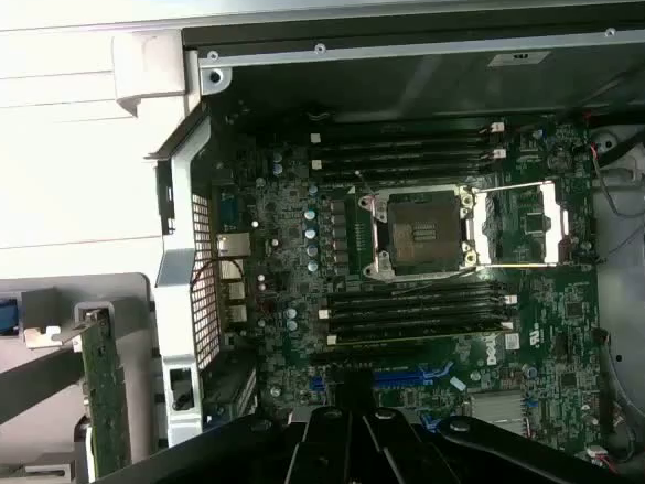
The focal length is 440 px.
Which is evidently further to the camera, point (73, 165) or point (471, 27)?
point (73, 165)

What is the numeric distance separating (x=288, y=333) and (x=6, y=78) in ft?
1.058

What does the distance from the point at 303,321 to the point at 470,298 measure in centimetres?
13.7

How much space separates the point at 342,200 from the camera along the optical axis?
13.85 inches

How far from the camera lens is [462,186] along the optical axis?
1.155 feet

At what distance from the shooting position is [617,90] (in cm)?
31.4

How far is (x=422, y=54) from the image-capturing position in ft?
0.705

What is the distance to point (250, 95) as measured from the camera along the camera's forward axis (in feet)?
0.862

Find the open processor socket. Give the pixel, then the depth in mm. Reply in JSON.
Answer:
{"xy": [420, 233], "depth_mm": 352}

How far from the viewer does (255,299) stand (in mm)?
348

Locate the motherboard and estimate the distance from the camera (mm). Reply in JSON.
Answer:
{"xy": [293, 225], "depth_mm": 352}

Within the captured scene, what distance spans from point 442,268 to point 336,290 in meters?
0.088

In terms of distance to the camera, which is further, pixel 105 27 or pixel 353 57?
pixel 105 27

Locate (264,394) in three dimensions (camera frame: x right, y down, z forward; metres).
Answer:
(-0.048, 0.125, 0.352)

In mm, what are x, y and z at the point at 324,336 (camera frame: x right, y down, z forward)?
(2, 77, 352)

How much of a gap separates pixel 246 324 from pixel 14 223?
0.725 feet

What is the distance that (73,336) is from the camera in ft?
0.870

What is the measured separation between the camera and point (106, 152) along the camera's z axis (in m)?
0.370

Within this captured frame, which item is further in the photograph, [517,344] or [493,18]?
[517,344]

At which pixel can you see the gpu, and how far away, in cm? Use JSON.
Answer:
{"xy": [109, 398], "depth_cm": 31.2}
